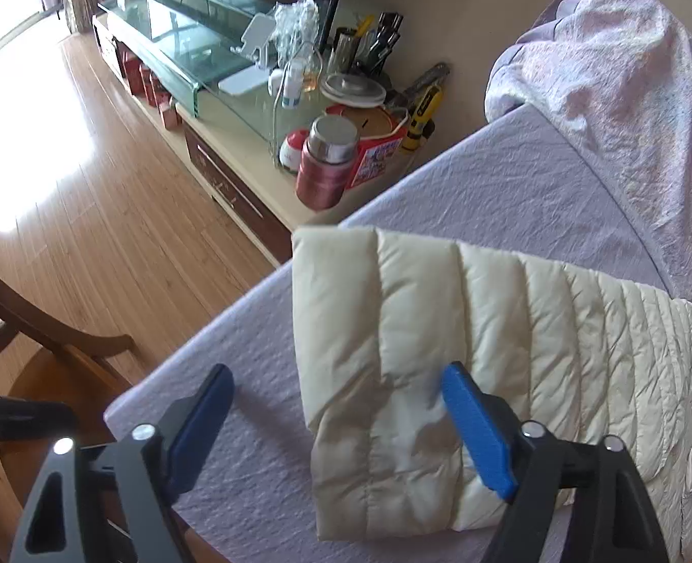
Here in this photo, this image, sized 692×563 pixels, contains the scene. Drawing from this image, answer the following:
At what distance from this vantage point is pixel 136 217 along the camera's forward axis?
87.4 centimetres

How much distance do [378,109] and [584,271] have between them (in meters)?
0.560

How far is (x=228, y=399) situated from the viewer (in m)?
0.110

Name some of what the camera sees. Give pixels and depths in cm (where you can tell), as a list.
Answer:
- low cabinet [250,178]: 59.4 cm
- crumpled pink-lilac duvet [648,106]
- wooden chair [10,322]
- pink flask [326,157]: 48.8 cm
- lilac bed sheet [510,173]: 21.7 cm

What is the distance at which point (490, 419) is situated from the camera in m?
0.079

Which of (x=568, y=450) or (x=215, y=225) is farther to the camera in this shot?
(x=215, y=225)

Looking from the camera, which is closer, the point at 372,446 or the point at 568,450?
the point at 568,450

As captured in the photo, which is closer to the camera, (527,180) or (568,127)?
(527,180)

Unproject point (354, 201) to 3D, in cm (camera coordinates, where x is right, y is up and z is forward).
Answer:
(1.7, 16.6, 64.0)

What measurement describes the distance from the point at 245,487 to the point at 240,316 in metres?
0.076

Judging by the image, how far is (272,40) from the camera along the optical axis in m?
0.494

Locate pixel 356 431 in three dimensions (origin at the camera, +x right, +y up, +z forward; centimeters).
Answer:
(0.4, -5.7, 11.0)

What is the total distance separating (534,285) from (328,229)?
119mm

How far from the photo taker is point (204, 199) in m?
0.942

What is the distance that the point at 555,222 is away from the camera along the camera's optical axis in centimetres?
21.3

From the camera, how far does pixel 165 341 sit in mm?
775

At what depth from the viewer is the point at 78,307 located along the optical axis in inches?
28.80

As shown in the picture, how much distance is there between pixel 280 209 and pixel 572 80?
54.2 centimetres
